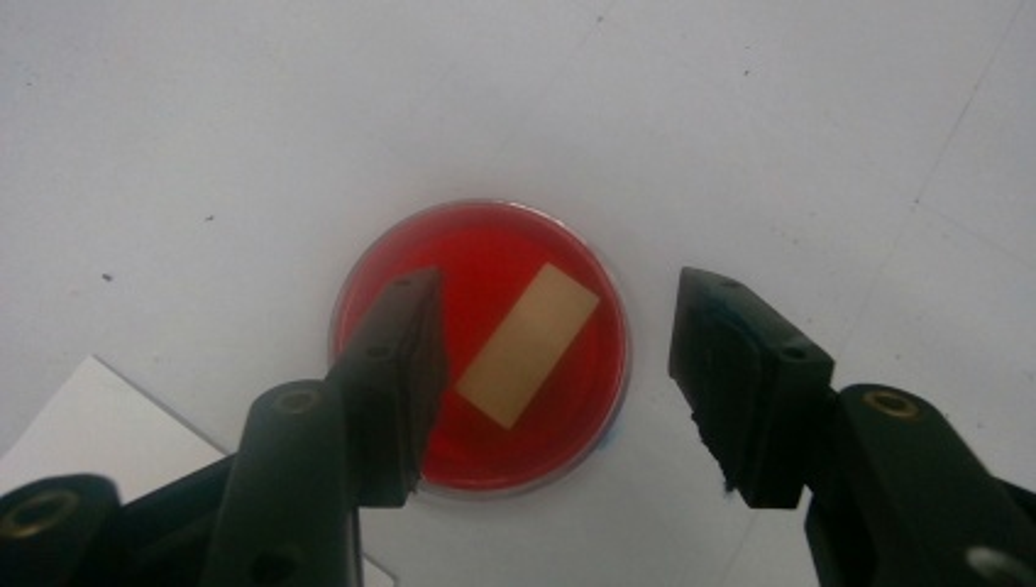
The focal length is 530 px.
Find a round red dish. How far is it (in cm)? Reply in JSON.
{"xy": [482, 350], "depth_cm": 13.7}
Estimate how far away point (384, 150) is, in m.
0.168
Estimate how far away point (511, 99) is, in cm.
17.4
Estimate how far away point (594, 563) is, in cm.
13.9
